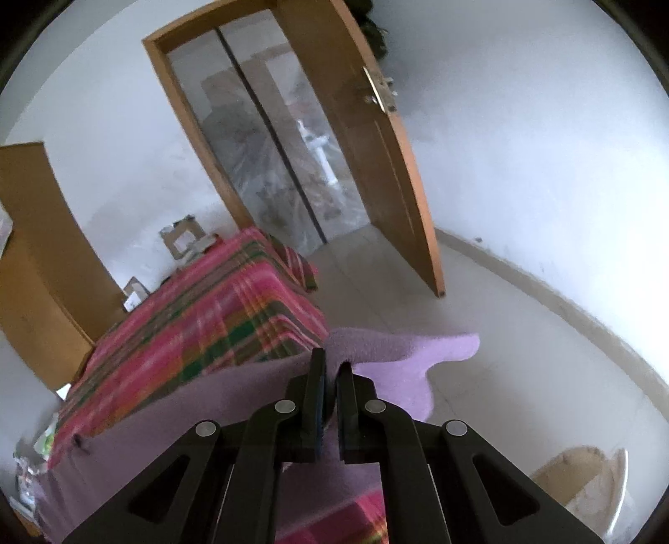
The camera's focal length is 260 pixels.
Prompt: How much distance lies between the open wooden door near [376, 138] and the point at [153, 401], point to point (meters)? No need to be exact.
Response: About 1.08 m, straight-line.

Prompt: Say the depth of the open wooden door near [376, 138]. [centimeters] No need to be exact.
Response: Roughly 92 cm.

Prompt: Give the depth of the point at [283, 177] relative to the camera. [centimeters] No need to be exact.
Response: Somewhere near 167 cm.

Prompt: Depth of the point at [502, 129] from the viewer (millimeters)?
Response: Maybe 626 mm.

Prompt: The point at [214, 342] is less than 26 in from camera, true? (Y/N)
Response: Y

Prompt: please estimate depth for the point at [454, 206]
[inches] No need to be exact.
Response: 47 in from the camera.

